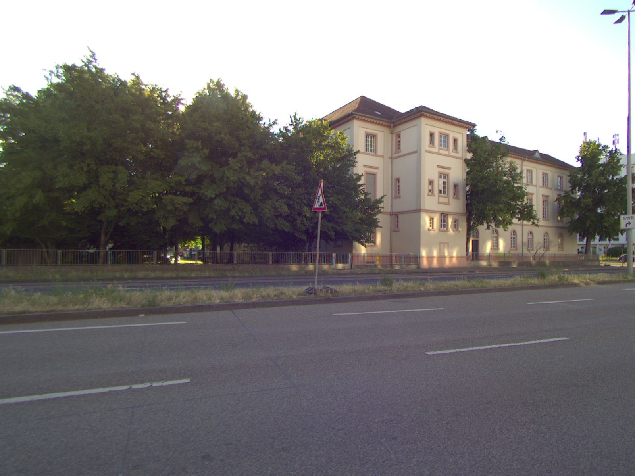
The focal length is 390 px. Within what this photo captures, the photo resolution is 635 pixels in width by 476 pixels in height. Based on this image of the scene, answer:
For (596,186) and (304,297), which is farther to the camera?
(596,186)

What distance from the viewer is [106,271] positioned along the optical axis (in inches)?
786

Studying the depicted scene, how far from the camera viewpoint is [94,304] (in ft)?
25.9

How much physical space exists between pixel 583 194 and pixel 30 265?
55503mm

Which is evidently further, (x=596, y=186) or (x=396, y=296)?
(x=596, y=186)

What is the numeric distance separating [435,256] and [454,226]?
3.58 meters

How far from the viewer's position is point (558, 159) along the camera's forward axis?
5463 cm

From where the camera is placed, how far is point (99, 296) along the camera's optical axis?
8.56 metres

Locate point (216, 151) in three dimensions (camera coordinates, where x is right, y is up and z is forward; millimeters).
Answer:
(-6730, 5577, 26545)

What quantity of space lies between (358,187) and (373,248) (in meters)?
6.37

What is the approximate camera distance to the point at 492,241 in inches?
1773

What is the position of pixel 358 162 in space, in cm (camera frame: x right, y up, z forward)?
(366, 637, 3446)

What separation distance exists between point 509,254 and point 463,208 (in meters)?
12.6

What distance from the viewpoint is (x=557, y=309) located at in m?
9.03

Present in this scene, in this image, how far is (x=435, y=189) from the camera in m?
34.0

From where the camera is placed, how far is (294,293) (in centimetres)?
998

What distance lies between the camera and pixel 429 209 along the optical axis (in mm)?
33576

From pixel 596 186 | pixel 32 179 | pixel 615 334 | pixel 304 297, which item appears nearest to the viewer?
pixel 615 334

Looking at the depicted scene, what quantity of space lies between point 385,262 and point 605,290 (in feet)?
60.6

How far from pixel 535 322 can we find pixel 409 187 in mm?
27284

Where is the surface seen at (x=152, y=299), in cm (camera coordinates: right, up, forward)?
(-348, -125, 835)

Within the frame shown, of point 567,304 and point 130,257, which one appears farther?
point 130,257

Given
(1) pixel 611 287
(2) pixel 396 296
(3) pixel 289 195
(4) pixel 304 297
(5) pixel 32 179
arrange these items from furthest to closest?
(3) pixel 289 195, (5) pixel 32 179, (1) pixel 611 287, (2) pixel 396 296, (4) pixel 304 297
